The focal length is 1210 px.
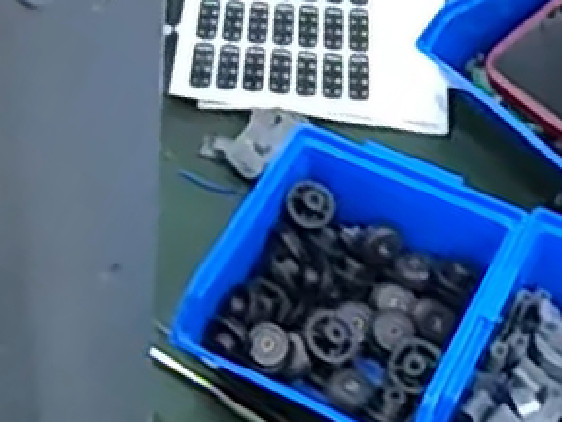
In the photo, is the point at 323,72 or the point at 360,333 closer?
the point at 360,333

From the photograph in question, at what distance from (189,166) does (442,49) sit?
0.15 metres

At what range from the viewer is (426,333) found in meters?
0.57

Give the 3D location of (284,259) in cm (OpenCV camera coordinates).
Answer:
(0.2, 2.3, 58.3)

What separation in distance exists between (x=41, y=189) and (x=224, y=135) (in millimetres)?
298

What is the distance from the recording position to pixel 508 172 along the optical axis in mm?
684

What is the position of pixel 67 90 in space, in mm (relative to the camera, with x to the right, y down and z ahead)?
(-63, -35, 350)

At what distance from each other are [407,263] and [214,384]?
0.11 metres

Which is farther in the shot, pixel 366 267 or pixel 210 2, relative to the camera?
pixel 210 2

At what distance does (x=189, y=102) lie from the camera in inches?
27.08

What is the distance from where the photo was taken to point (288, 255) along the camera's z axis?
585 mm

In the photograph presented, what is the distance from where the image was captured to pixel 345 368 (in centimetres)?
56.2

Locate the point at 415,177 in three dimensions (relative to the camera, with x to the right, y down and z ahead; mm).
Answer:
(64, -16, 587)

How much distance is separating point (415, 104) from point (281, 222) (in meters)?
0.14

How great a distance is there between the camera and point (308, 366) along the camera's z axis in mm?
564

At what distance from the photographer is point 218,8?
2.420 ft

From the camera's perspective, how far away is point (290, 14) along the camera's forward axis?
0.74 meters

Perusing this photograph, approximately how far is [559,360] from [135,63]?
296mm

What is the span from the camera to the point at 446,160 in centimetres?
69.0
